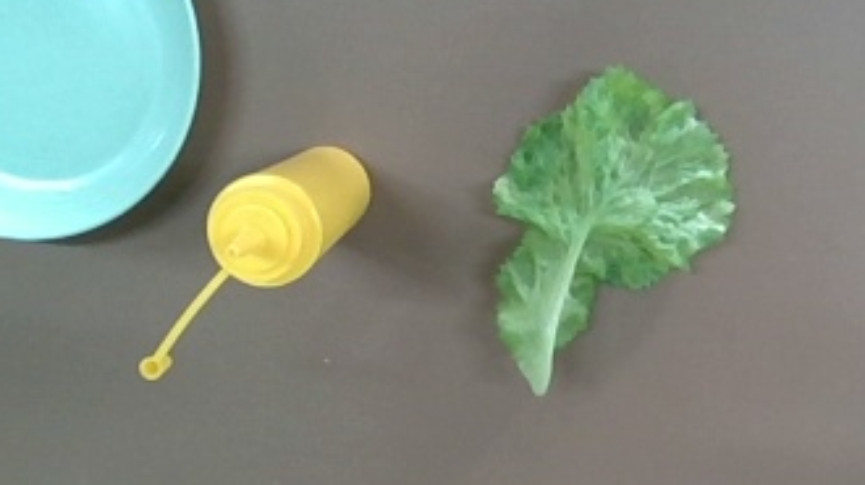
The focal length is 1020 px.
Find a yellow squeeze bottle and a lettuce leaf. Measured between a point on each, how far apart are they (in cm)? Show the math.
Yellow squeeze bottle: pixel (292, 218), depth ≈ 41.3 cm
Lettuce leaf: pixel (609, 213), depth ≈ 53.5 cm
Difference across the image ≈ 13.8 cm
Depth difference = 53.5 − 41.3 = 12.2 cm
Straight-line distance = √(difference across the image² + depth difference²) = √(13.8² + 12.2²) = 18.4 cm
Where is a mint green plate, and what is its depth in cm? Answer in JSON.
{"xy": [11, 38], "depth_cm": 53.9}
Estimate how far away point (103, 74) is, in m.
0.541
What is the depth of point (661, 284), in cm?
56.5
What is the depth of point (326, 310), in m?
0.573
